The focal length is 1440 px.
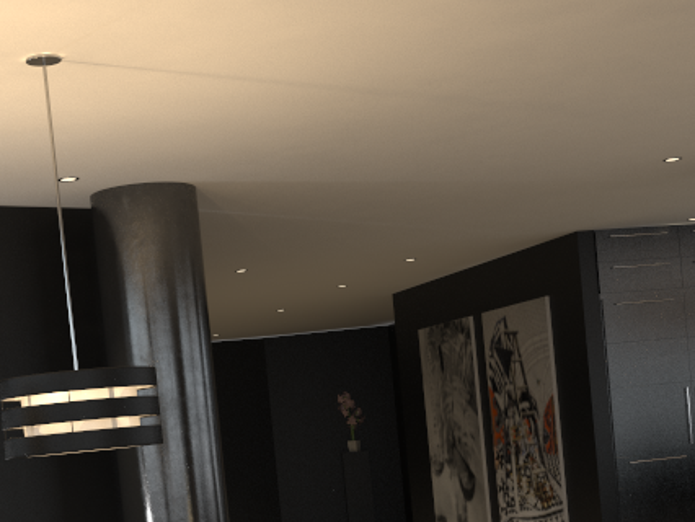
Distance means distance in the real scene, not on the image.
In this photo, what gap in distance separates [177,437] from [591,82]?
2617 mm

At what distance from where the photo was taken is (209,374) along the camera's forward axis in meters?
7.40

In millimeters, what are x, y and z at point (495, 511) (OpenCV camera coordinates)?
(1311, 2194, 12651)

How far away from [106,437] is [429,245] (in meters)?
6.74

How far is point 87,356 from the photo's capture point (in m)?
7.69

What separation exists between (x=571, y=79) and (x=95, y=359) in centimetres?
301

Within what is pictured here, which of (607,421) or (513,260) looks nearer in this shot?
(607,421)

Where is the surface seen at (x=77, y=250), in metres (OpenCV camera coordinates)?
(-1.44, -0.06, 7.76)

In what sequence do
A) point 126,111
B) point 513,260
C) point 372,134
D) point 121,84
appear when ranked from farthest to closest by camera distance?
1. point 513,260
2. point 372,134
3. point 126,111
4. point 121,84

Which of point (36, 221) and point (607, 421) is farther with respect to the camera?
point (607, 421)

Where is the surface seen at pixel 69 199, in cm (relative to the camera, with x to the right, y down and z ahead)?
(-144, -32, 757)

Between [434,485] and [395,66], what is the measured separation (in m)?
8.67

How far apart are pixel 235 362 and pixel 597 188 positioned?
10.0m

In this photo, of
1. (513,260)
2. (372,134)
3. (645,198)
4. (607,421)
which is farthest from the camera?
(513,260)

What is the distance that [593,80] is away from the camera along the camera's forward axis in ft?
20.5

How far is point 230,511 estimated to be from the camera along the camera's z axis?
18335 mm

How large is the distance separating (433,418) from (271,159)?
7.02 meters

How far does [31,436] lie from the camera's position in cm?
458

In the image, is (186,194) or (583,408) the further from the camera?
(583,408)

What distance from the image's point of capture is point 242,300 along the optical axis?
45.2 ft

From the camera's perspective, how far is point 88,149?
6422 mm

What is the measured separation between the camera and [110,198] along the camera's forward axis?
736cm

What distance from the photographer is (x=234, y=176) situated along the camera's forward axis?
7462 millimetres
